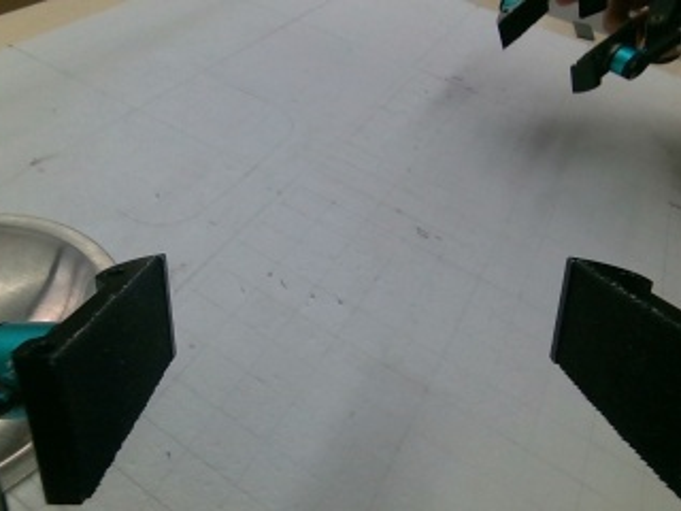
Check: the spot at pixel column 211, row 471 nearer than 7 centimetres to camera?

nope

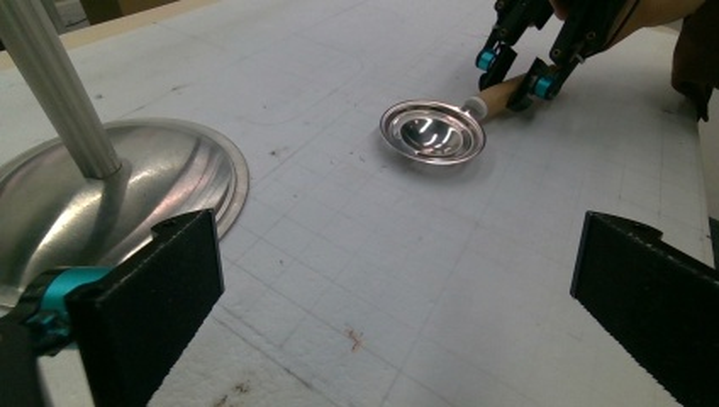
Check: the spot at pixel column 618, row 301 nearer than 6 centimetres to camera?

nope

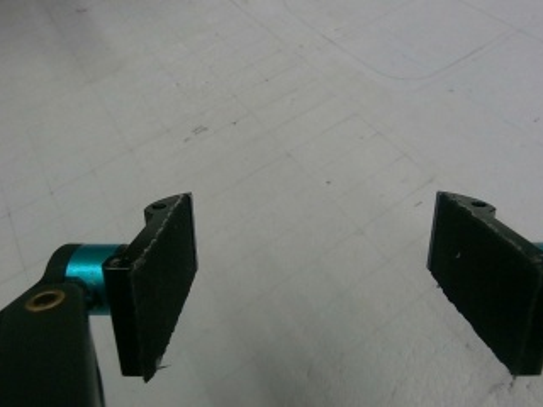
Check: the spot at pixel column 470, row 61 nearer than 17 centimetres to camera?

nope

